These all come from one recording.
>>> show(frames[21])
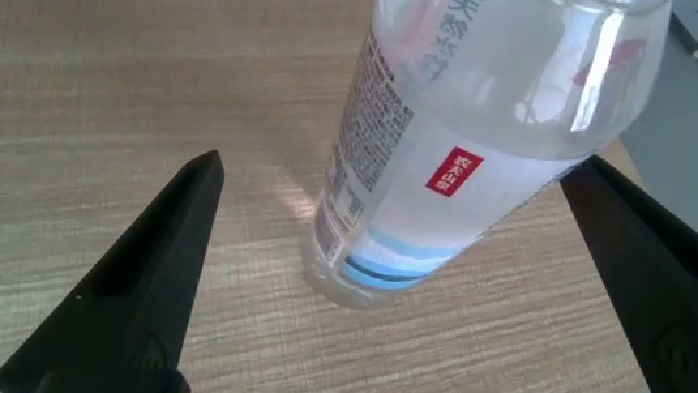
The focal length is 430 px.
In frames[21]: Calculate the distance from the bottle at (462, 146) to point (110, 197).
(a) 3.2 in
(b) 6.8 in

b

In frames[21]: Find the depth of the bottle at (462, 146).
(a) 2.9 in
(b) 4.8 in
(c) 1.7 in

a

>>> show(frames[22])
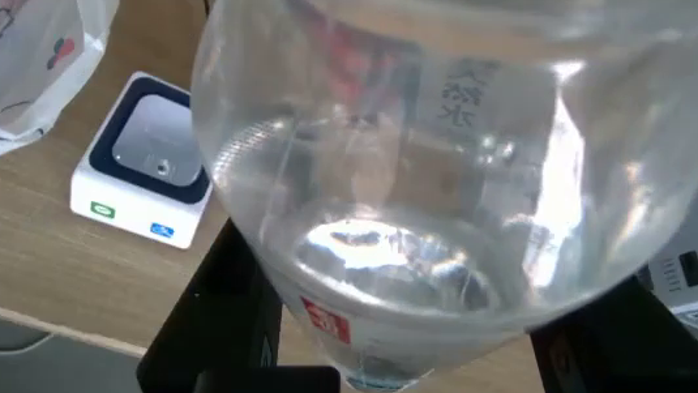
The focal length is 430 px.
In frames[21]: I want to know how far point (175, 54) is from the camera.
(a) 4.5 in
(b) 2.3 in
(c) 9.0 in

c

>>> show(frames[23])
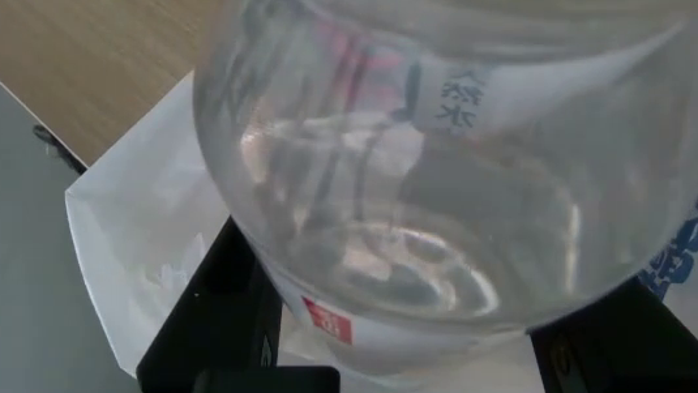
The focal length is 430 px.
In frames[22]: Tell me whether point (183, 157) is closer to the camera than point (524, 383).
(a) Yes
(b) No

a

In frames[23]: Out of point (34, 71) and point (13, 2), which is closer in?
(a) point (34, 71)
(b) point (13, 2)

a

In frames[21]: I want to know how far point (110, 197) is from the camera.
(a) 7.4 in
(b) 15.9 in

a

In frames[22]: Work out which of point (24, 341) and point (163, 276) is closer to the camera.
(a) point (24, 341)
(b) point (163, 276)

b

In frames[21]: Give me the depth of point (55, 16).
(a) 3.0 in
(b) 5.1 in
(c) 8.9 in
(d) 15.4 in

c

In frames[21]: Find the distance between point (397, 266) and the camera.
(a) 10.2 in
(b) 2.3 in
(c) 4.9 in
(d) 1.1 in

c

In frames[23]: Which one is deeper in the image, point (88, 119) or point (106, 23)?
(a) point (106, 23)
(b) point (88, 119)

a

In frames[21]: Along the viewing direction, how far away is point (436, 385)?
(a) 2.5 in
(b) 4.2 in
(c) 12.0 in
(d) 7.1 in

d

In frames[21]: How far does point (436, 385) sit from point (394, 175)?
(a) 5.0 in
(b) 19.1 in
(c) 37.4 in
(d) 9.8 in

a

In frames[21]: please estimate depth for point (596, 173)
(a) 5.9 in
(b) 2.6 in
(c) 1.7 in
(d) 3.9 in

d

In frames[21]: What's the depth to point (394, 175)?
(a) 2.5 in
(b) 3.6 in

b

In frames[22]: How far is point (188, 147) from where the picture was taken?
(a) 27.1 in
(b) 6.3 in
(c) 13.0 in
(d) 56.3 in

c

